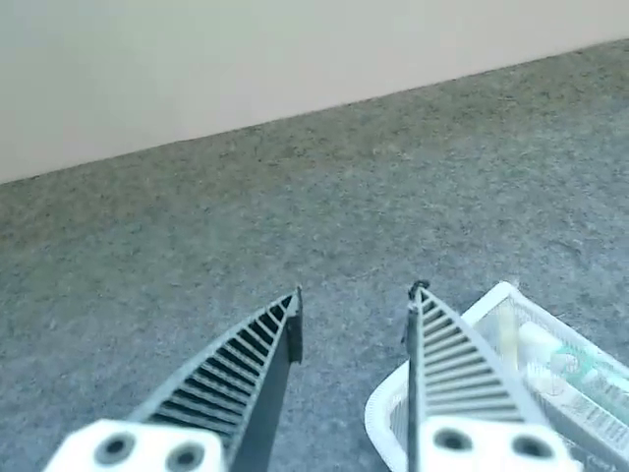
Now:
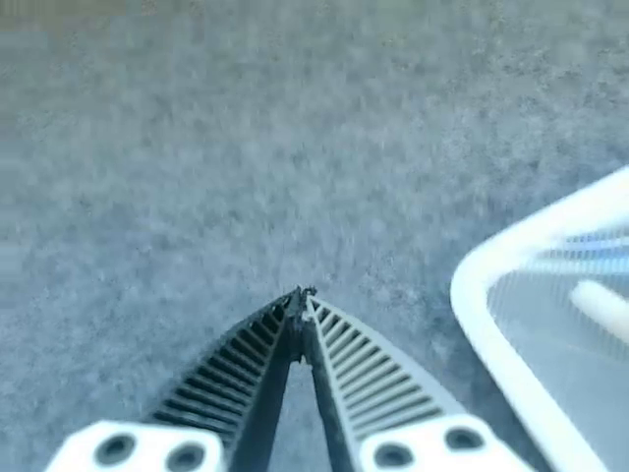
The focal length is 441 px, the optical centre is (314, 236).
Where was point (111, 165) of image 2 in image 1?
[116, 353]
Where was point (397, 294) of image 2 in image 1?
[333, 425]
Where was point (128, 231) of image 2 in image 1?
[134, 405]
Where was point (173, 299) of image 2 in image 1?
hidden
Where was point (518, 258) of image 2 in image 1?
[404, 389]
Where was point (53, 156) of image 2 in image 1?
[68, 351]
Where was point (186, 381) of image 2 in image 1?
on the gripper
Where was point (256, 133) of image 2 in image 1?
[223, 315]
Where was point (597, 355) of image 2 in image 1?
hidden
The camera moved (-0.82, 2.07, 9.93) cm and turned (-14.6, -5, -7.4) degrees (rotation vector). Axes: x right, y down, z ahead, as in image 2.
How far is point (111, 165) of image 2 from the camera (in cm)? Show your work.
In image 1: (116, 353)
Lens distortion: small
Corrected for the turn = (116, 353) rotated by (14.6, 5, 7.4) degrees = (160, 214)
Shift in x = 160 − 111 = 49 px
Pixels from centre = 160 − 314 = -154 px
Depth = (focal length × move right − pixels from centre × move ahead) ÷ shift = (441 × (-0.82) − (-154) × 9.93) ÷ 49 = (-361.62 − (-1529.22)) ÷ 49 = 1167.6 ÷ 49 = 23.8 cm
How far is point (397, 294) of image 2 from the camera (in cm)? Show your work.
In image 1: (333, 425)
Lens distortion: small
Corrected for the turn = (333, 425) rotated by (14.6, 5, 7.4) degrees = (353, 307)
Shift in x = 353 − 397 = -44 px
Pixels from centre = 353 − 314 = 39 px
Depth = (focal length × move right − pixels from centre × move ahead) ÷ shift = (441 × (-0.82) − 39 × 9.93) ÷ (-44) = (-361.62 − 387.27) ÷ (-44) = -748.89 ÷ (-44) = 17.0 cm
